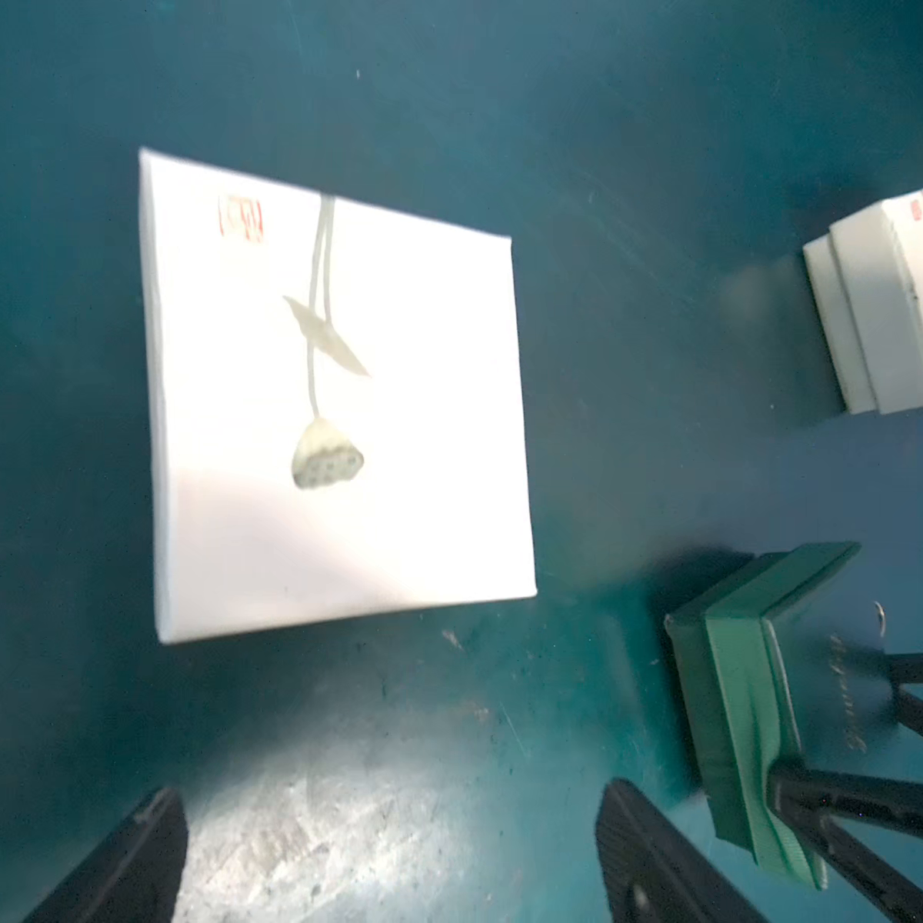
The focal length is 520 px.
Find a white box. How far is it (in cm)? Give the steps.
Position in the image: (341, 472)
Endpoints: (316, 192), (346, 615)
Size in the image = √((346 − 316)² + (615 − 192)²) = 424 px
Real size ≈ 8.6 cm
Depth = focal length × real size / size in the image = 520 × 8.6 / 424 = 10.5 cm
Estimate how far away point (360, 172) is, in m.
0.16
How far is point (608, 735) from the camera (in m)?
0.18
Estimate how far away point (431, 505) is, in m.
0.12
